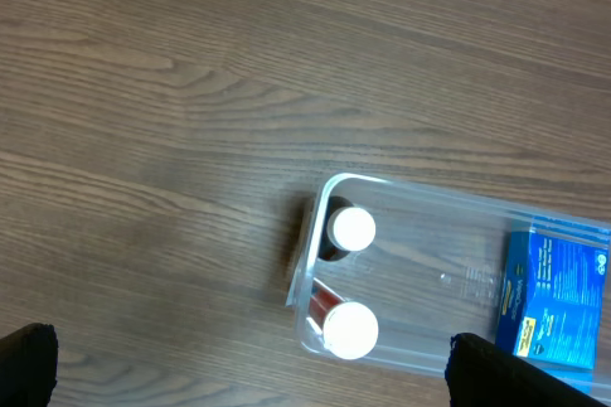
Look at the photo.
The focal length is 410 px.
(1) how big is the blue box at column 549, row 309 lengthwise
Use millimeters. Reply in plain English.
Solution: The longest measurement of the blue box at column 549, row 309 is around 112 millimeters.
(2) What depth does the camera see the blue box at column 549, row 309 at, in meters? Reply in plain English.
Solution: The blue box at column 549, row 309 appears at a camera distance of 0.362 meters.
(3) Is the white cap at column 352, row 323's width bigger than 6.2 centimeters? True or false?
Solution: False.
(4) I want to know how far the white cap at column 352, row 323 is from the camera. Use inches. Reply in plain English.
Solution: The camera sees the white cap at column 352, row 323 at a depth of 9.7 inches.
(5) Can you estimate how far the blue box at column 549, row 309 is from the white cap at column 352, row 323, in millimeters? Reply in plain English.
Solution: distance from the white cap at column 352, row 323 to the blue box at column 549, row 309 is roughly 238 millimeters
